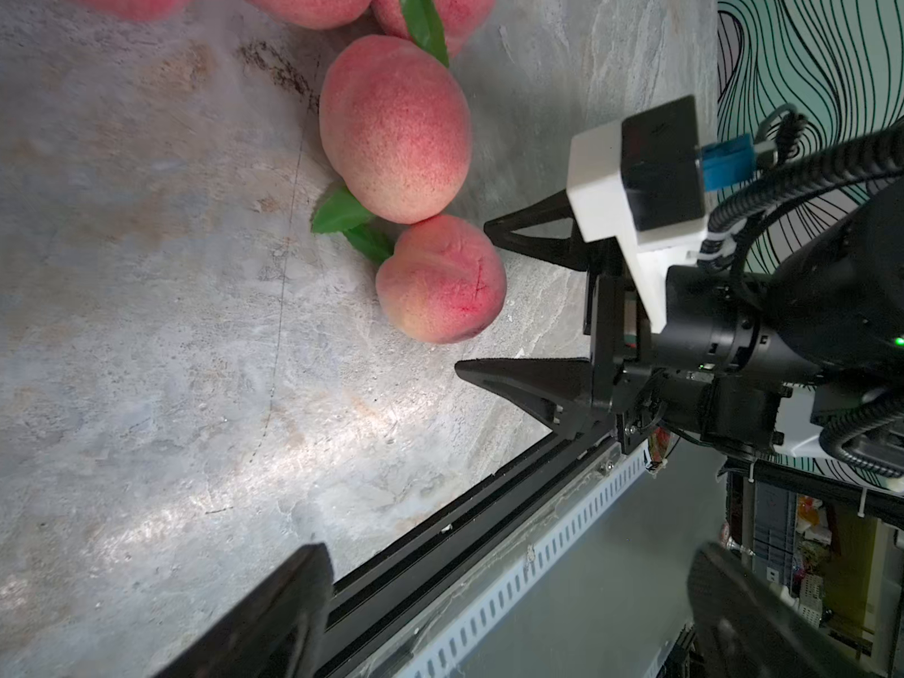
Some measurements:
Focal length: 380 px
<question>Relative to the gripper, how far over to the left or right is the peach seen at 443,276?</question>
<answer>left 3.3cm</answer>
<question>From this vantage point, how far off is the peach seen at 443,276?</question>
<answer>20.4cm</answer>
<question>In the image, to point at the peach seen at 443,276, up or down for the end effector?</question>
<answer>up</answer>
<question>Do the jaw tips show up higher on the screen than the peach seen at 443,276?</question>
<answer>no</answer>
